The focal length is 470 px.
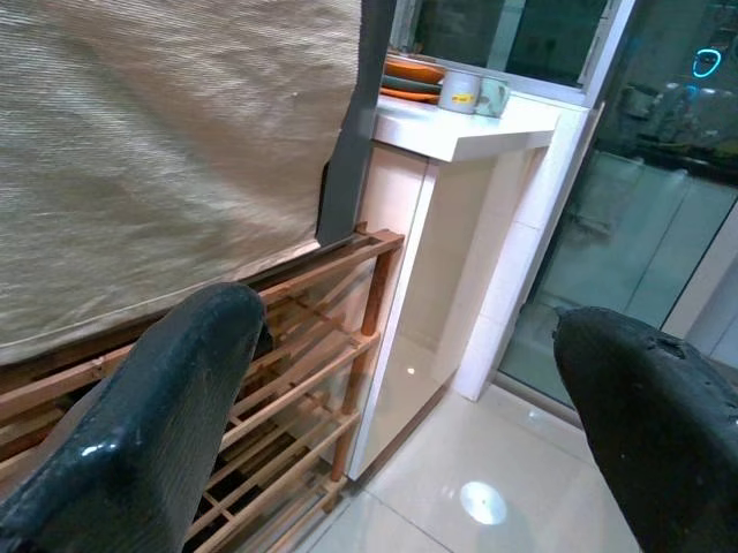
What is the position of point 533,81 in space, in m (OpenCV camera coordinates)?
(0.354, -0.419, 1.001)

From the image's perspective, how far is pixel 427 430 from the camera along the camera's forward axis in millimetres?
1119

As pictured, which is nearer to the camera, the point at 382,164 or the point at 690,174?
the point at 382,164

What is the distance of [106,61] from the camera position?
27.7cm

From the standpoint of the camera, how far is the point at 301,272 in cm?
54.1

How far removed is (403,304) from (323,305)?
0.439ft

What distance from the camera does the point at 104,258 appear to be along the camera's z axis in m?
0.327

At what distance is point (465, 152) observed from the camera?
0.652 meters

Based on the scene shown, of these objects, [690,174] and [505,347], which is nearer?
[690,174]

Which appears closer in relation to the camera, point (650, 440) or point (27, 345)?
point (650, 440)

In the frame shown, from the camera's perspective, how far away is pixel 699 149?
38.69 inches

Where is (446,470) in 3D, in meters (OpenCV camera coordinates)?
(0.172, 0.434, 1.034)

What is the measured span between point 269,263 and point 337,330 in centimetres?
31.8

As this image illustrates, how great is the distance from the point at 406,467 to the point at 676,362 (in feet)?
3.410

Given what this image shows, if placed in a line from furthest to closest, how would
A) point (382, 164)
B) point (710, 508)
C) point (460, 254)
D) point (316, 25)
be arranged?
point (460, 254)
point (382, 164)
point (316, 25)
point (710, 508)

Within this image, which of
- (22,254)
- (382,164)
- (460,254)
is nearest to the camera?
(22,254)

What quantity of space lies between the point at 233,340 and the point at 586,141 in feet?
3.606

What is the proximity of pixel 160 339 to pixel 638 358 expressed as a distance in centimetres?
7.4

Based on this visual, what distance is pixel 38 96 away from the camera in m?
0.258

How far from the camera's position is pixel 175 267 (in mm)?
378

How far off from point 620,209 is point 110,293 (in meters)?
1.093

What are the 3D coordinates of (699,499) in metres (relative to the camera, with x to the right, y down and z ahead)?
(0.045, 0.030, 0.063)

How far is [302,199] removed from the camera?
48.5cm
